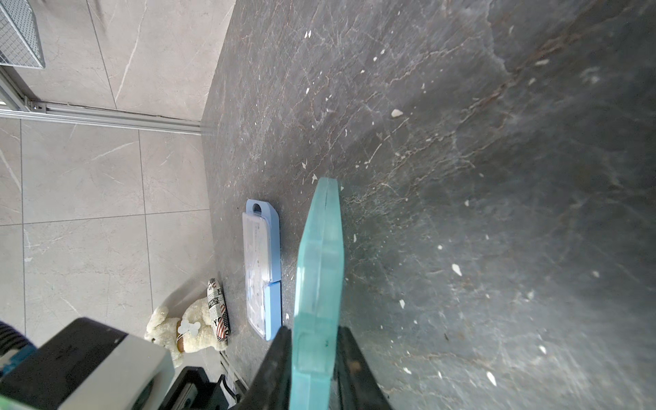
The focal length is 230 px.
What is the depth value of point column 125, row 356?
9.5 centimetres.
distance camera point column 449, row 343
14.7 centimetres.
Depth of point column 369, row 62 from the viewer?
18.3 centimetres.
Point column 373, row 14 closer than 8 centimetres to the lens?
No.
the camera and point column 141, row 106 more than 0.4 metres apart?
Yes.
